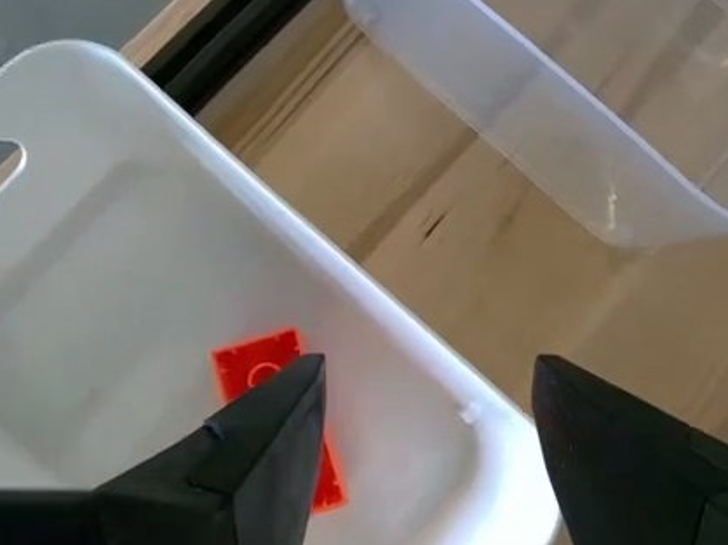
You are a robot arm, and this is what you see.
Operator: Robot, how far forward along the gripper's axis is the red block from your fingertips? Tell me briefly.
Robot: Roughly 7.8 cm ahead of the tips.
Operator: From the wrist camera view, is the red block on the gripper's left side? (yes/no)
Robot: yes
